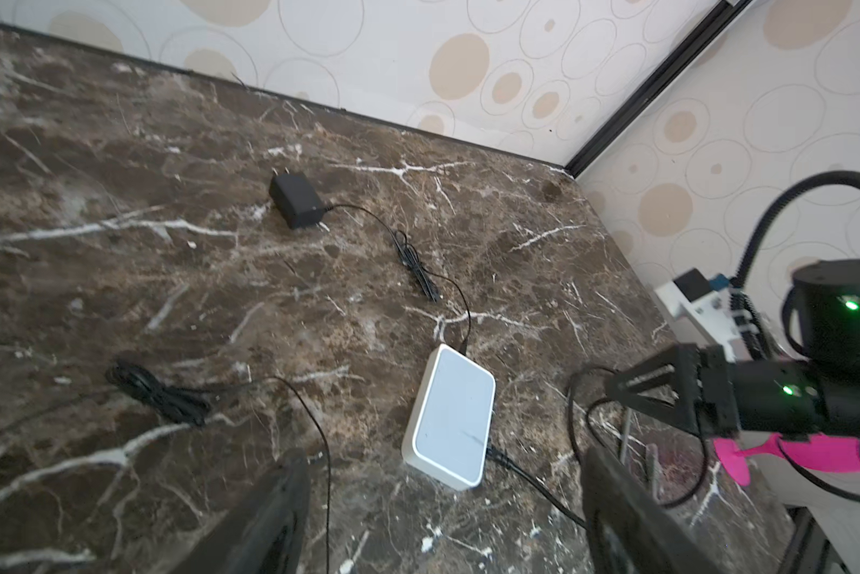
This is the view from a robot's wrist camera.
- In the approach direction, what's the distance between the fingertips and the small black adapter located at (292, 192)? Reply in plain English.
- The along-axis distance from the fingertips to the small black adapter located at (292, 192) works out to 29.5 cm.
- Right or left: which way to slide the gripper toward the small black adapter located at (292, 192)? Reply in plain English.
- Compared with the jaws, the small black adapter located at (292, 192) is off to the left.
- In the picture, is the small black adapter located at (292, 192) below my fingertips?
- No.
